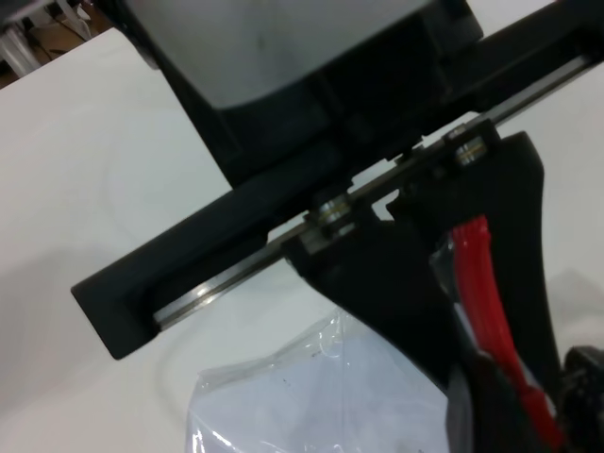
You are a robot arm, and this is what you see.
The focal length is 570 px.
Q: Give the depth of pixel 137,220 relative to the camera. Measure in mm.
A: 402
Q: What is the distance between the camera and pixel 553,290? Measure in mm.
A: 274
Q: Camera distance of pixel 93,211? Measure in mm.
A: 423
